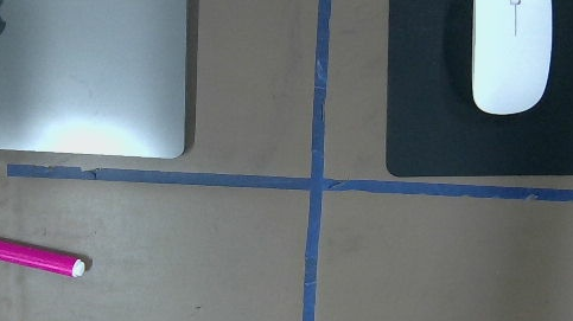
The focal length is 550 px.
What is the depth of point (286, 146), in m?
0.441
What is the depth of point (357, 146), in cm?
44.2
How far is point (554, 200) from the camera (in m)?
0.453
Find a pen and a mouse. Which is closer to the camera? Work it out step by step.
Pen: at (62, 264), depth ~ 44.8 cm
Mouse: at (513, 19), depth ~ 40.4 cm
Compare the depths: 40.4 < 44.8
Closer: mouse
